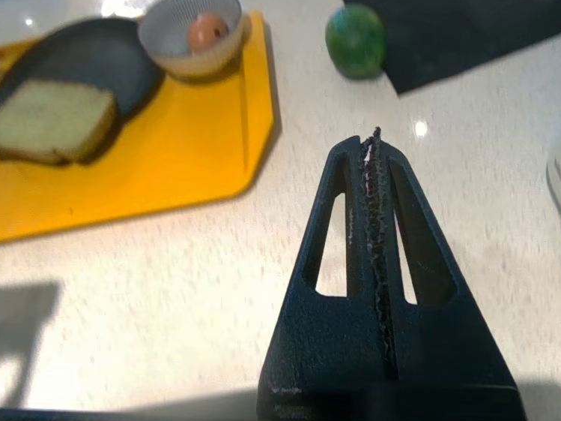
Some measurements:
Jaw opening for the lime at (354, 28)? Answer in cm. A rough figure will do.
6 cm.
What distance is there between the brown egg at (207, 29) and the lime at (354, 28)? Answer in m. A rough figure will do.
0.16 m.
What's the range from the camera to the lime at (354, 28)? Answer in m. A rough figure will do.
0.48 m.
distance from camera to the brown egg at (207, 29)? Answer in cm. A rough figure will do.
53 cm.
